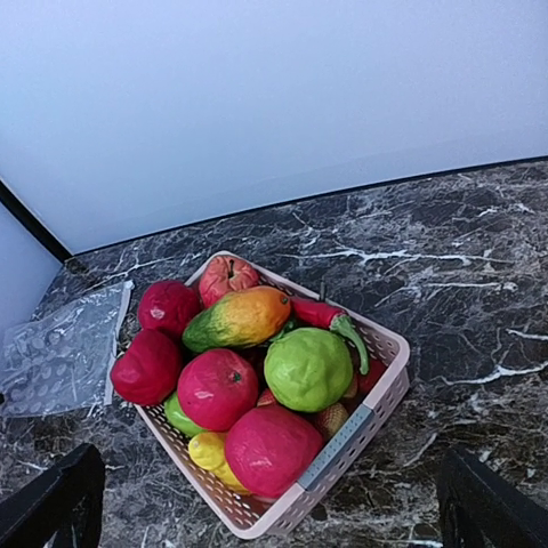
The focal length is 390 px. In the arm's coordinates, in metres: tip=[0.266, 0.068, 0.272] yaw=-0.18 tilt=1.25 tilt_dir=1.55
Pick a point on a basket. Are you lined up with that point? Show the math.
Basket: pixel (231, 508)
Where the gripper would land if it went straight down: (406, 535)
Offset right in the picture ≈ -0.135 m
Offset up in the picture ≈ 0.032 m
Picture right, in the arm's axes = (cos(yaw), sin(yaw)) = (cos(-0.18), sin(-0.18)) = (0.984, -0.179)
Picture up, in the arm's axes = (-sin(yaw), cos(yaw)) = (0.179, 0.984)
Move = offset right * picture right + offset up * picture up = -0.135 * (0.984, -0.179) + 0.032 * (0.179, 0.984) = (-0.127, 0.056) m
Goal = tip + move = (0.266, 0.068) + (-0.127, 0.056) = (0.139, 0.124) m
Length of the move = sqrt((-0.127)^2 + 0.056^2) = 0.139 m
Lined up (within 0.02 m)? 0.139 >= 0.02, so no
